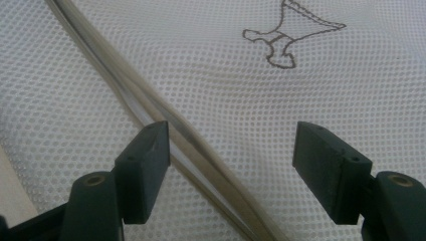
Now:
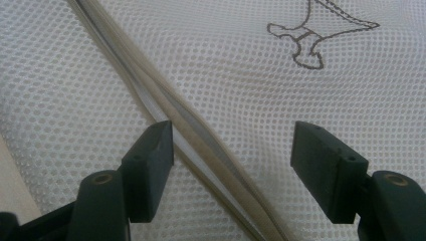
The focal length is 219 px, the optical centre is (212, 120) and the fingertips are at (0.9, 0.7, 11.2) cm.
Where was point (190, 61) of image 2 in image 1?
[170, 67]
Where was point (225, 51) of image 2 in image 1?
[202, 56]
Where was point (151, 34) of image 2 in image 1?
[134, 45]
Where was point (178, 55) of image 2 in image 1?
[159, 62]
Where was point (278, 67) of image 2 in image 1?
[254, 68]
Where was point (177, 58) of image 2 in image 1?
[158, 65]
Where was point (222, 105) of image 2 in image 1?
[202, 106]
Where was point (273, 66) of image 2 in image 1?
[249, 67]
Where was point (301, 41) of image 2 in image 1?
[274, 44]
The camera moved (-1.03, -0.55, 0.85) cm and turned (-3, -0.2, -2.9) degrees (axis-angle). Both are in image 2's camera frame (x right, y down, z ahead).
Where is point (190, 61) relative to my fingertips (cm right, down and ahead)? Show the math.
In image 1: (170, 67)
Lens distortion: small
Without the rotation = (170, 67) rotated by (3, 0.2, 2.9) degrees = (173, 53)
Shift in x = 173 - 190 = -17 px
Pixels from centre = 173 - 212 = -39 px
Depth = (focal length * move right - pixels from centre * move ahead) / shift = (219 * (-1.03) - (-39) * 0.85) / (-17) = (-225.57 - (-33.15)) / (-17) = -192.42 / (-17) = 11.3 cm
Right of the camera = (x - centre x) * depth / focal length = (190 - 212) * 11.3 / 219 = -1.1 cm
Down from the camera = (y - centre y) * depth / focal length = (61 - 120) * 11.3 / 219 = -3.0 cm
Offset = (right, down, depth) - fingertips = (-1.1, -3.0, 11.3) - (0.9, 0.7, 11.2) = (-2.0, -3.7, 0.1) cm
Between the fingers? no
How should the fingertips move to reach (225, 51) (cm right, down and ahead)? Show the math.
In image 1: (202, 56)
Lens distortion: small
Without the rotation = (202, 56) rotated by (3, 0.2, 2.9) degrees = (206, 43)
Shift in x = 206 - 225 = -19 px
Pixels from centre = 206 - 212 = -6 px
Depth = (focal length * move right - pixels from centre * move ahead) / shift = (219 * (-1.03) - (-6) * 0.85) / (-19) = (-225.57 - (-5.1)) / (-19) = -220.47 / (-19) = 11.6 cm
Right of the camera = (x - centre x) * depth / focal length = (225 - 212) * 11.6 / 219 = 0.7 cm
Down from the camera = (y - centre y) * depth / focal length = (51 - 120) * 11.6 / 219 = -3.7 cm
Offset = (right, down, depth) - fingertips = (0.7, -3.7, 11.6) - (0.9, 0.7, 11.2) = (-0.2, -4.4, 0.4) cm
Between the fingers? no
